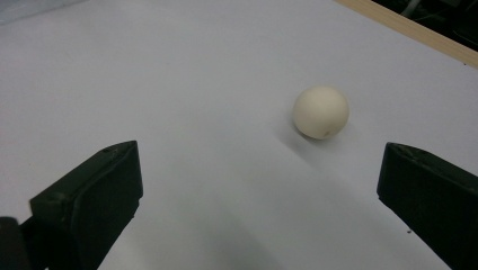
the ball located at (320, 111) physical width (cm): 3.8
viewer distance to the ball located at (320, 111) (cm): 16.8
